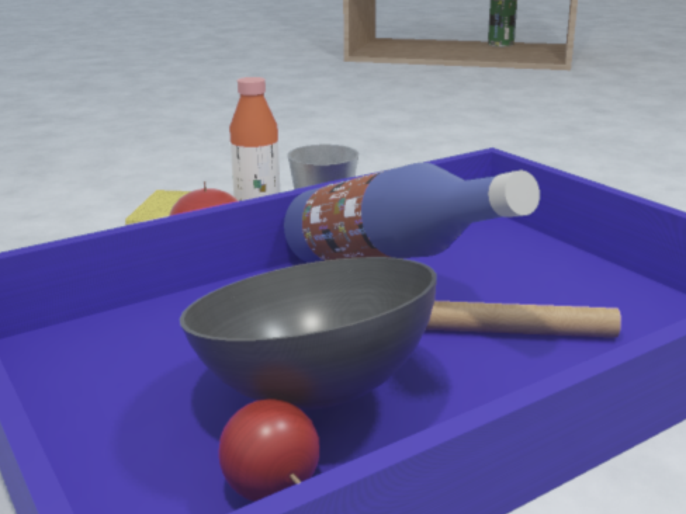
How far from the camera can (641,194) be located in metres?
1.002

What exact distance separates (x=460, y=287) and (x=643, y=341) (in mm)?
253

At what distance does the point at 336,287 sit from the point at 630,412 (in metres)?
0.230

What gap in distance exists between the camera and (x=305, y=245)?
0.753m

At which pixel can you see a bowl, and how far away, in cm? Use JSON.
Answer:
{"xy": [308, 308], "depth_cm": 62.2}

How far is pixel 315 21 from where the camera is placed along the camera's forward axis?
2.496 metres

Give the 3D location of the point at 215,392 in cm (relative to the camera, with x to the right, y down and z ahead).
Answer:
(-9.5, 10.1, 60.0)

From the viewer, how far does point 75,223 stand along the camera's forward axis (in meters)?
0.924

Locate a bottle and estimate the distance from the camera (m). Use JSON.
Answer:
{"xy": [401, 212], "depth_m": 0.610}

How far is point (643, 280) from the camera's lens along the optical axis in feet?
2.527

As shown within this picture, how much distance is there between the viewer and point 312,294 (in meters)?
0.625

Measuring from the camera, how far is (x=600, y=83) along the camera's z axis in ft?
5.289

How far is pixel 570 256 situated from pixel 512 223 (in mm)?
100

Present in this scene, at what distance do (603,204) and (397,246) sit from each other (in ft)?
0.919

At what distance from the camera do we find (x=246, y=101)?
2.777 feet

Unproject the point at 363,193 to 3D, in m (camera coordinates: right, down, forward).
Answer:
(0.017, -0.053, 0.654)
